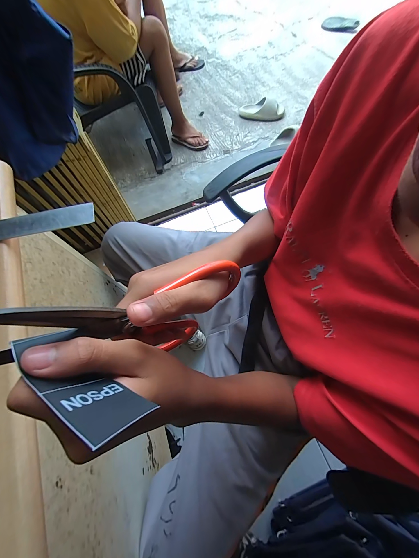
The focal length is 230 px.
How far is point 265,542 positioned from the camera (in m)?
0.665

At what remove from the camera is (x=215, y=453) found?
37.2 centimetres

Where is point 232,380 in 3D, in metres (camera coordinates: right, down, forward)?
(0.026, 0.113, 0.255)

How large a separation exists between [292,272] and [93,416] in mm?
287

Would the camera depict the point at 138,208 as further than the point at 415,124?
Yes

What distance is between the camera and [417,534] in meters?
0.626

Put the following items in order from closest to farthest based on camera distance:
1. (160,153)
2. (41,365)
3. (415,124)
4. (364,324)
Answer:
(41,365)
(415,124)
(364,324)
(160,153)

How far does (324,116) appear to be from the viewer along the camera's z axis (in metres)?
0.222

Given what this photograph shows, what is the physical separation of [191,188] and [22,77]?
0.812 meters

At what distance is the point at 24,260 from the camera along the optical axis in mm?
316

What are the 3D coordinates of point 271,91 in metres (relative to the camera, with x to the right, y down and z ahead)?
(0.404, -1.212, 1.474)

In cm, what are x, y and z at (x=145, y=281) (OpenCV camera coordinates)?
(-5.2, 0.2, 18.6)

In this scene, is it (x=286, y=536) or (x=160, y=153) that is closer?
(x=286, y=536)

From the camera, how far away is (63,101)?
0.481 meters

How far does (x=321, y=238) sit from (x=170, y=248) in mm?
330

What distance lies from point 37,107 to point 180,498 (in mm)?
780

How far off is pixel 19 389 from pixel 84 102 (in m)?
1.434

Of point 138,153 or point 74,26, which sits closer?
point 74,26

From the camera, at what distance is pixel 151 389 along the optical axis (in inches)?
5.70

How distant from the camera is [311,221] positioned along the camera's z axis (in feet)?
0.870

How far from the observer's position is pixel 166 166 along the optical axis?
128.4cm

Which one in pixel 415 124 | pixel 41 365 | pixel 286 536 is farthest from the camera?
pixel 286 536

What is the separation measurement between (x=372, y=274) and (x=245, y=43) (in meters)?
2.338
